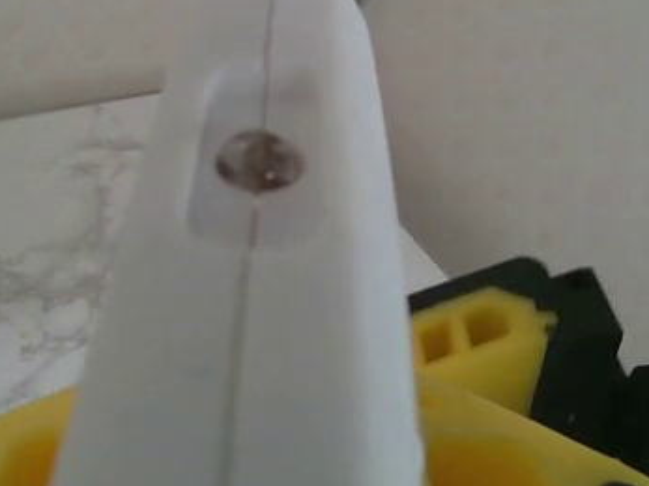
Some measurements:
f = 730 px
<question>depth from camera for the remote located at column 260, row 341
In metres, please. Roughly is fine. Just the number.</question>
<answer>0.05</answer>
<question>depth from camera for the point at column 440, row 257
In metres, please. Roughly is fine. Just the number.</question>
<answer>0.86</answer>
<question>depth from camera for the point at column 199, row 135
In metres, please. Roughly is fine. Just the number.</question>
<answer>0.07</answer>
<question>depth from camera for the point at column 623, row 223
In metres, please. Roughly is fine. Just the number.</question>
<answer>0.73</answer>
